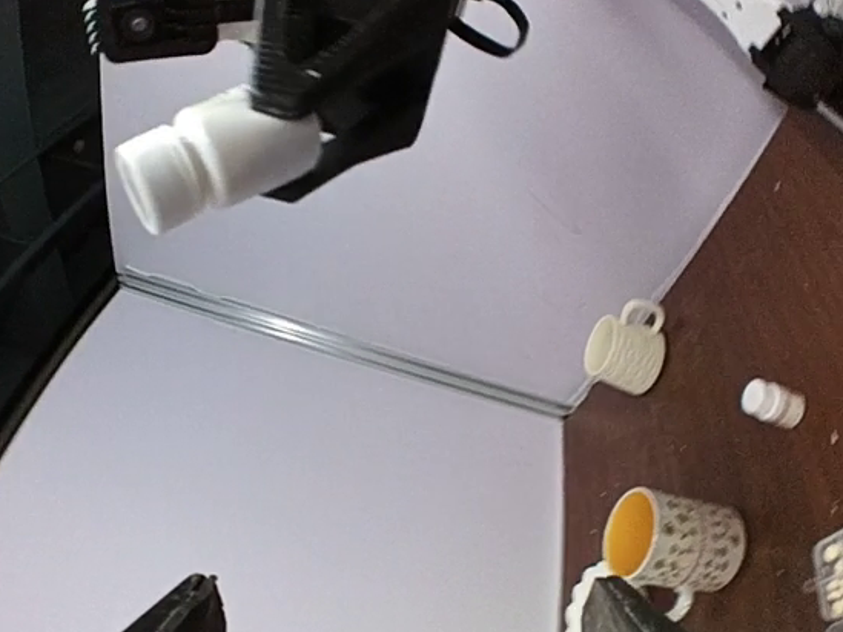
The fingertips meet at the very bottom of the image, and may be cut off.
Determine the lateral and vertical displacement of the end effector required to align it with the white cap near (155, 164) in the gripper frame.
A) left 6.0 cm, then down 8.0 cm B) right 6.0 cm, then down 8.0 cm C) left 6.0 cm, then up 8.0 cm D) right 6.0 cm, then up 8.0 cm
C
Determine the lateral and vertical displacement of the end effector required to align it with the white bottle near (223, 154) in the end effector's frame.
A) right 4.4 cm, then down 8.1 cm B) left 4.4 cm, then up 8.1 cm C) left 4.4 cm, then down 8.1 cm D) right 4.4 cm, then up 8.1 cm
B
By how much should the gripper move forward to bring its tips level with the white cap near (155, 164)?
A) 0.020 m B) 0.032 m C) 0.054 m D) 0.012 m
C
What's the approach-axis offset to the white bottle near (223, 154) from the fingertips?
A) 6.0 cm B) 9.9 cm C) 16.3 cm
A
